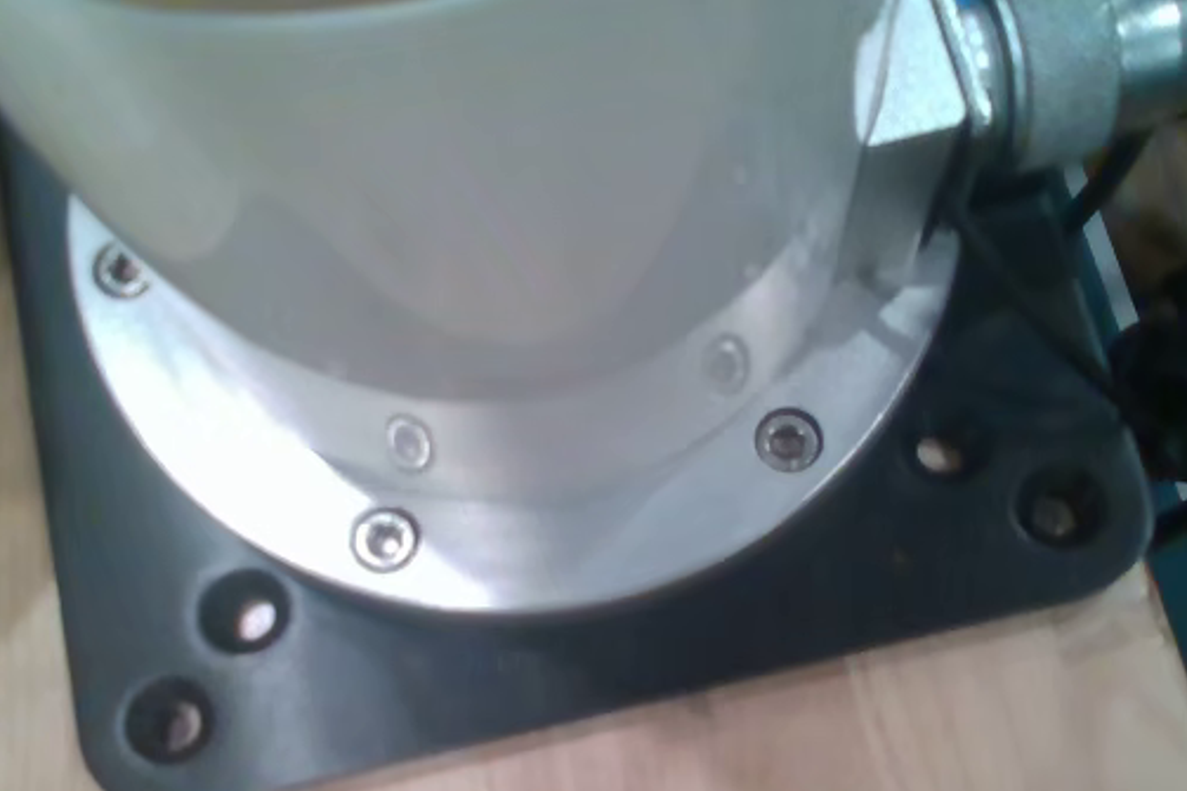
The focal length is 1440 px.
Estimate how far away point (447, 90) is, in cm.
10.0
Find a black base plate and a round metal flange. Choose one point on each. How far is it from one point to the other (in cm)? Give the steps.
Black base plate: at (194, 726), depth ~ 19.6 cm
Round metal flange: at (477, 513), depth ~ 18.6 cm
Difference in the image plane ~ 4.9 cm
Depth difference = 19.6 - 18.6 = 1.0 cm
Total distance = sqrt(difference in the image plane**2 + depth difference**2) = sqrt(4.9**2 + 1.0**2) = 5.0 cm
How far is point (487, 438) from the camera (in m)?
0.173
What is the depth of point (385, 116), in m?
0.101
